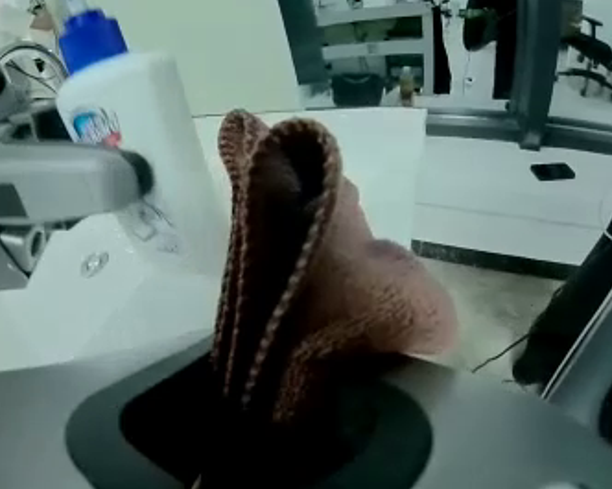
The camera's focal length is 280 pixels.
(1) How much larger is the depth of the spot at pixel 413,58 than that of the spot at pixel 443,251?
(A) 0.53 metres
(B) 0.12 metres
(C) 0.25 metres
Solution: A
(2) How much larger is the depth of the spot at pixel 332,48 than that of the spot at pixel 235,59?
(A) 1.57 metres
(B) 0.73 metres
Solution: B
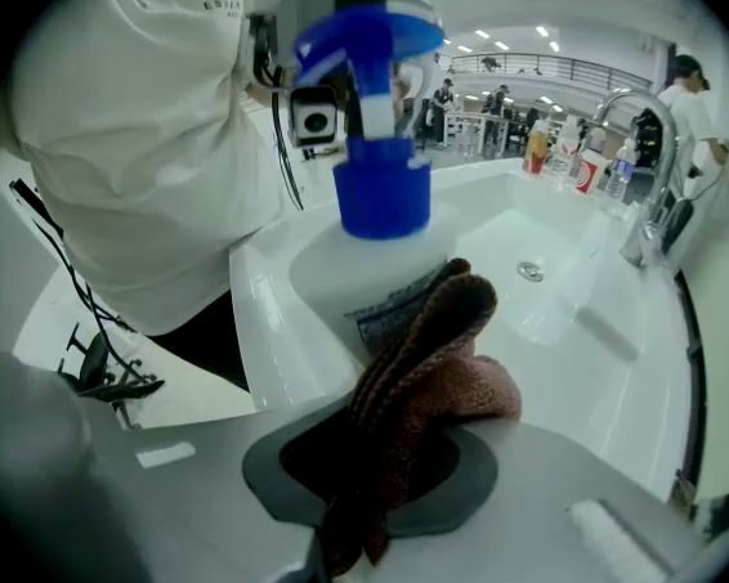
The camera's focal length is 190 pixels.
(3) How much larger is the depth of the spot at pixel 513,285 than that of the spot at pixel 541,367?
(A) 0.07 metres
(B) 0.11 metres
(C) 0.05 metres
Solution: B
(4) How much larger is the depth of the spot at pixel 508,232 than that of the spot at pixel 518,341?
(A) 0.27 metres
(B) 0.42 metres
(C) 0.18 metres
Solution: C
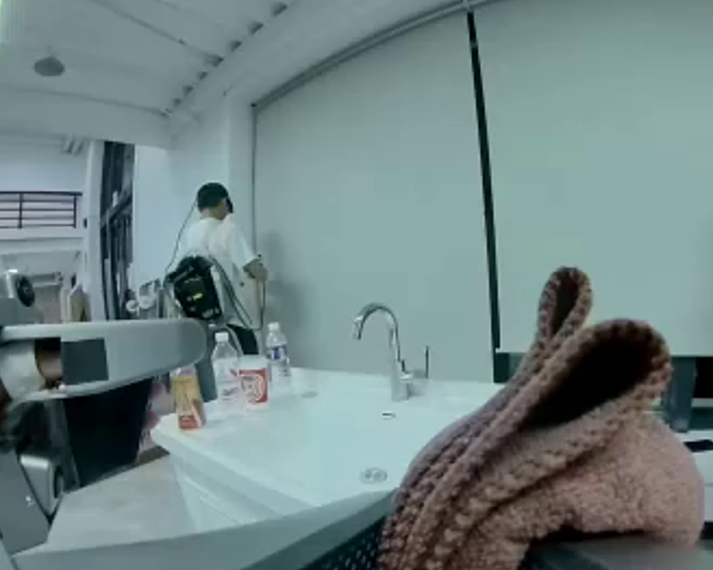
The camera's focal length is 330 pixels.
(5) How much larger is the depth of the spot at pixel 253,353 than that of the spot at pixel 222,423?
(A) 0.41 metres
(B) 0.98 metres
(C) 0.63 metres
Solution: B
